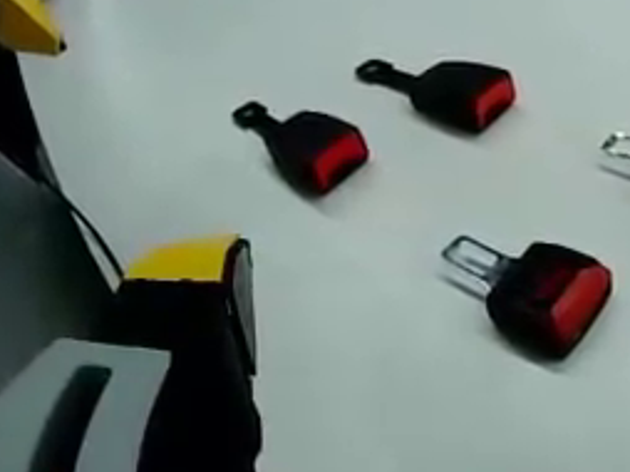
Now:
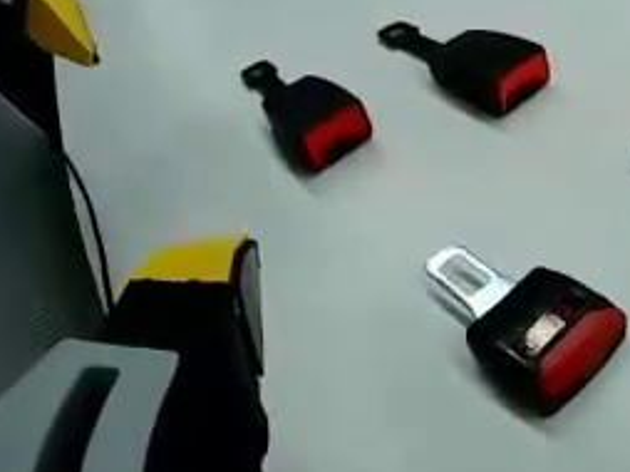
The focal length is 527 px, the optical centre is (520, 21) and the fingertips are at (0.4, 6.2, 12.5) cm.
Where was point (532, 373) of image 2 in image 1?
[545, 322]
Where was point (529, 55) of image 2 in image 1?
[498, 79]
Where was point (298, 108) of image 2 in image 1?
[302, 138]
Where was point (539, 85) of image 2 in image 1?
[507, 104]
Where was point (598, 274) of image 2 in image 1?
[582, 243]
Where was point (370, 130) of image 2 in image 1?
[367, 153]
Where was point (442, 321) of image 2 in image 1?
[459, 300]
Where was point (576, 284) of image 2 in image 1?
[569, 251]
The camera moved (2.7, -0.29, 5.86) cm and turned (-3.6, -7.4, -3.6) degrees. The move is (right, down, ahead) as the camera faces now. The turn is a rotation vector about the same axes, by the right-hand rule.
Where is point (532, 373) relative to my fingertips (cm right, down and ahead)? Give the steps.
Match in image 1: (545, 322)
Lens distortion: too large to triangulate
Depth: about 15.9 cm
Right of the camera: about 0.4 cm
Down from the camera: about 12.7 cm
Offset = (right, down, depth) - fingertips = (0.4, 12.7, 15.9) - (0.4, 6.2, 12.5) = (0.0, 6.5, 3.4) cm
Is that point where the fingertips would close? no
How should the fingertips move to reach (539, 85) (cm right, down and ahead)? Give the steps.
Match in image 1: (507, 104)
Lens distortion: small
Corrected for the turn = (507, 104) rotated by (3.6, 7.4, 3.6) degrees = (571, 72)
Shift in x = 571 - 539 = 32 px
Pixels from centre = 571 - 520 = 51 px
Depth = (focal length * move right - pixels from centre * move ahead) / shift = (527 * 2.7 - 51 * 5.86) / 32 = (1422.9 - 298.86) / 32 = 1124.04 / 32 = 35.1 cm
Right of the camera = (x - centre x) * depth / focal length = (539 - 520) * 35.1 / 527 = 1.3 cm
Down from the camera = (y - centre y) * depth / focal length = (85 - 21) * 35.1 / 527 = 4.3 cm
Offset = (right, down, depth) - fingertips = (1.3, 4.3, 35.1) - (0.4, 6.2, 12.5) = (0.9, -1.9, 22.6) cm
Is that point where the fingertips would close? no
